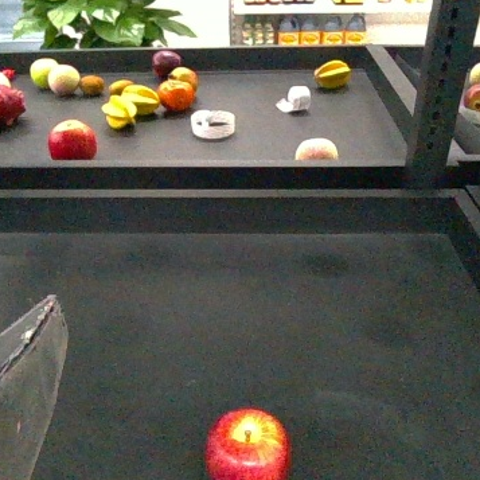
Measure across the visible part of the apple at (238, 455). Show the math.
Real span ≈ 7.3 cm
Edge pixels: (206, 455), (289, 455)
Apparent span = 289 − 206 = 83 px
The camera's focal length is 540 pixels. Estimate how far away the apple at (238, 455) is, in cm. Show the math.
Depth = focal length × real span / apparent span = 540 × 7.3 / 83 = 47.5 cm
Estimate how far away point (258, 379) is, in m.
0.606
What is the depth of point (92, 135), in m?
1.054
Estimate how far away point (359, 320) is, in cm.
68.4
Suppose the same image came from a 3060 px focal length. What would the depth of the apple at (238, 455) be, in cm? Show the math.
Depth = focal length × real span / apparent span = 3060 × 7.3 / 83 = 269.1 cm
